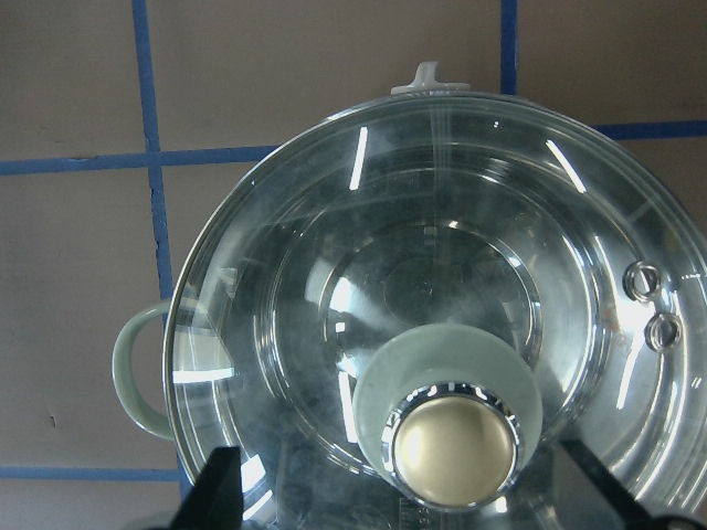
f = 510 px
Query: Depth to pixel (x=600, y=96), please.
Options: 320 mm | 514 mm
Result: 320 mm
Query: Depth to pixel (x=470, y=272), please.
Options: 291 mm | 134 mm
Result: 291 mm
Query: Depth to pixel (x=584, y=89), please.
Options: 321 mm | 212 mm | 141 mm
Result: 321 mm
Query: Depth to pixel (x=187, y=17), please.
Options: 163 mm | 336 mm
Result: 336 mm
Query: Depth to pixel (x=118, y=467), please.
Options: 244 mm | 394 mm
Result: 394 mm
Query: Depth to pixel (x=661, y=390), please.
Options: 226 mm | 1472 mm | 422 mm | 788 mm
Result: 226 mm
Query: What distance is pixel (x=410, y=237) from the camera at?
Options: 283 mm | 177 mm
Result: 283 mm
